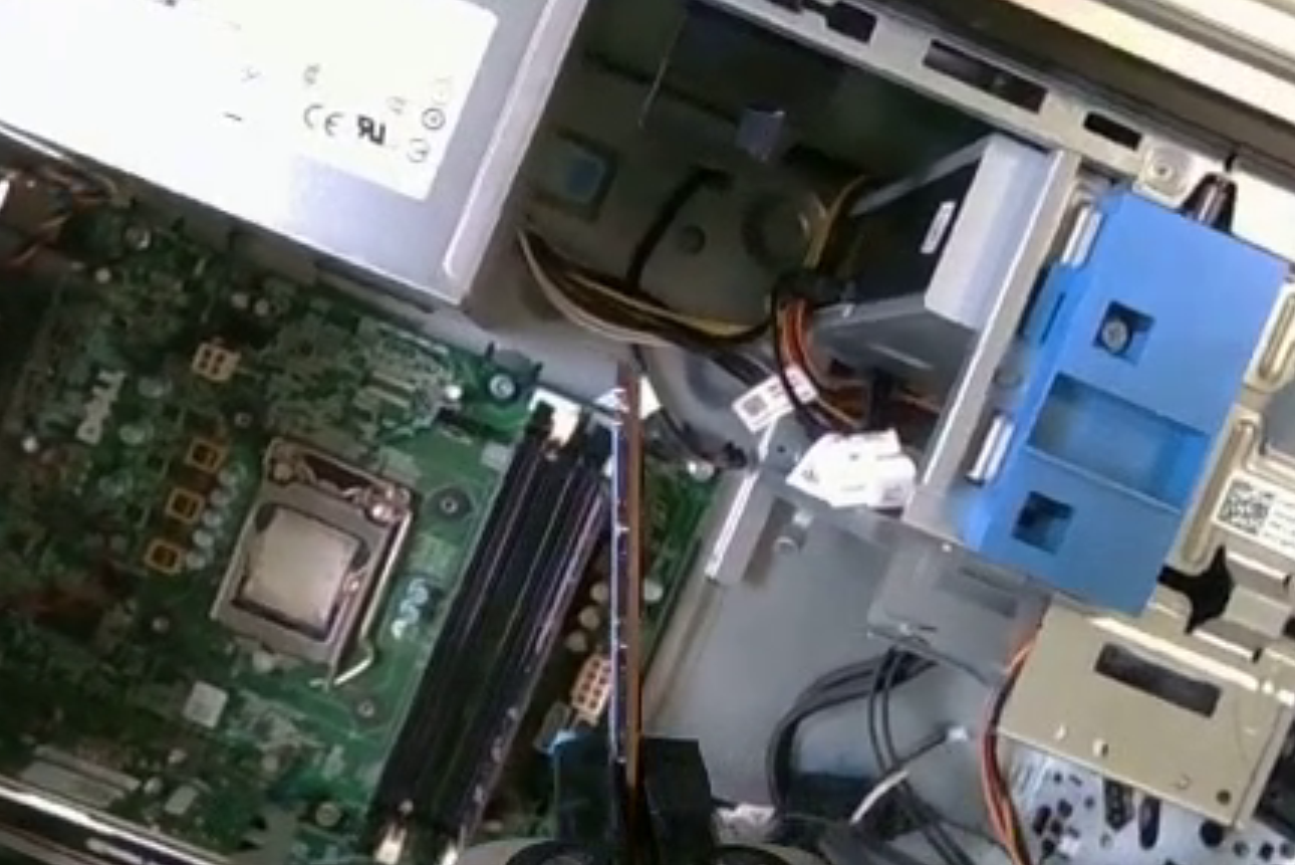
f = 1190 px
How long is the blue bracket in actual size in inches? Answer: 3.2
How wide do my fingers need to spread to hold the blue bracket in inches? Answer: 1.7
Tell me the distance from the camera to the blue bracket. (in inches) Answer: 9.8
